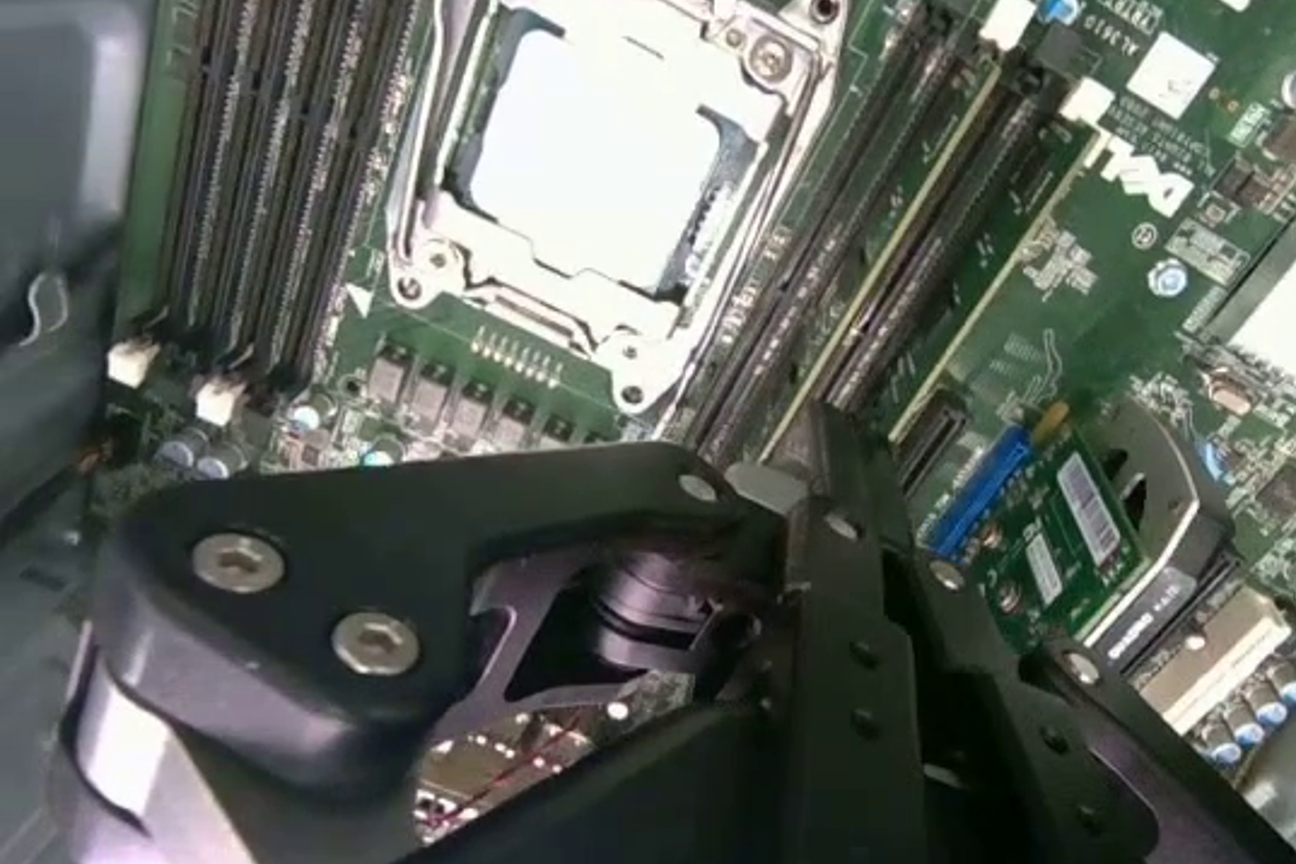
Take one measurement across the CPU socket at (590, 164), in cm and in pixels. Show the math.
Real size ≈ 7.8 cm
Edges: (408, 122), (775, 207)
Size in the image = √((775 − 408)² + (207 − 122)²) = 377 px
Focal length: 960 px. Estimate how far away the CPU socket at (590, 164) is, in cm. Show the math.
Distance = focal length × real size / size in the image = 960 × 7.8 / 377 = 19.9 cm
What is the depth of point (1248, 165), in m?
0.20
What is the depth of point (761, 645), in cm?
10.1
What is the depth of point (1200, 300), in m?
0.21
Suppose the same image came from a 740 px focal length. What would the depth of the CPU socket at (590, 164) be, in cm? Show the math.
Distance = focal length × real size / size in the image = 740 × 7.8 / 377 = 15.3 cm
